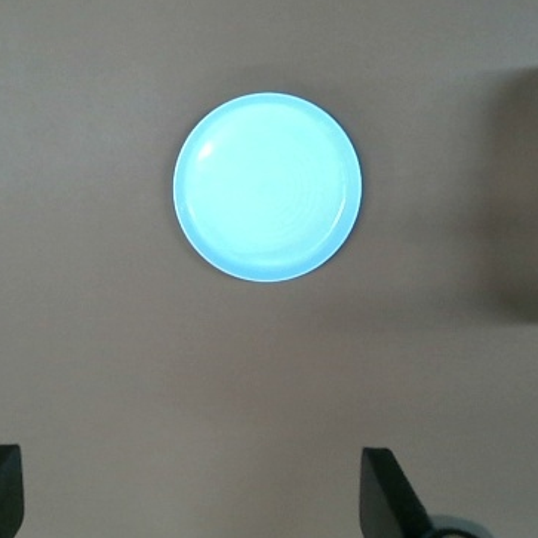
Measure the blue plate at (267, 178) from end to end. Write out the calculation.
True span ≈ 18.5 cm
Endpoints: (267, 94), (267, 280)
Span in pixels = 280 - 94 = 186 px
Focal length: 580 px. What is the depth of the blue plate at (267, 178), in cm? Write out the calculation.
Distance from the camera = focal length * true span / span in pixels = 580 * 18.5 / 186 = 57.7 cm
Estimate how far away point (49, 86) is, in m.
0.581
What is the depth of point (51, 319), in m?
0.623
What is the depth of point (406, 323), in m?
0.603
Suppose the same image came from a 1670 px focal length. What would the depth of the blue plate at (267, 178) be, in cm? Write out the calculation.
Distance from the camera = focal length * true span / span in pixels = 1670 * 18.5 / 186 = 166.1 cm
